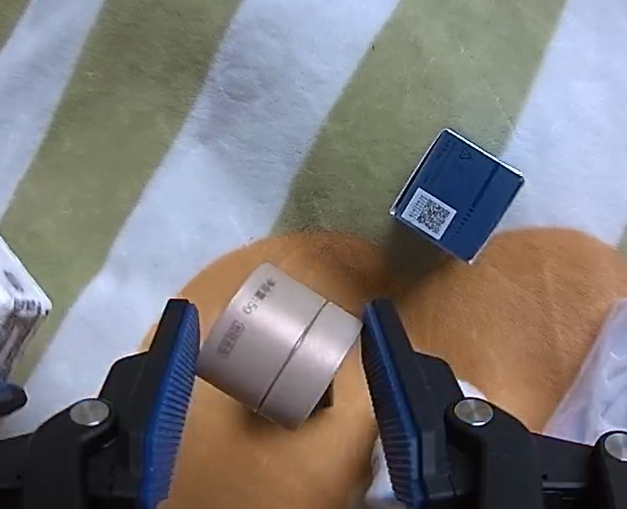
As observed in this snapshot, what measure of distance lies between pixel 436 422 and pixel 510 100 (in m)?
0.166

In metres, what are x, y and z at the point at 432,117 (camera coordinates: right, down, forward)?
(0.052, -0.057, 0.209)

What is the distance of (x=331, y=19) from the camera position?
0.714 feet

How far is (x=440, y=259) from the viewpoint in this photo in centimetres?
21.5

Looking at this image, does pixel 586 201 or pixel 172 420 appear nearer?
pixel 172 420

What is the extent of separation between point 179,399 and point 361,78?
0.164 m

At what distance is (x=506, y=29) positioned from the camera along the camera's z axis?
0.209m

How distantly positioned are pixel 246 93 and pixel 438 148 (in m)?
0.102

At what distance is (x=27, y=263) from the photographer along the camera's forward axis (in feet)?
0.808

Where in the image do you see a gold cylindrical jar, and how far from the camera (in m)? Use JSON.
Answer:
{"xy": [280, 355], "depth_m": 0.110}

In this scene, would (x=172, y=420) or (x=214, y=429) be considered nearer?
(x=172, y=420)

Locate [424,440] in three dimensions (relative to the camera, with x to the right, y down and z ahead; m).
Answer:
(0.018, 0.031, 0.079)

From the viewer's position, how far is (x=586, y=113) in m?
0.199

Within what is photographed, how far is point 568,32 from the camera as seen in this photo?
0.672 ft

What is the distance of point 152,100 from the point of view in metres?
0.241

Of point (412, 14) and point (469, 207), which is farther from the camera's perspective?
point (412, 14)

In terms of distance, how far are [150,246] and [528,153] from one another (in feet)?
0.591

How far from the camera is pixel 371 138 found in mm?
215
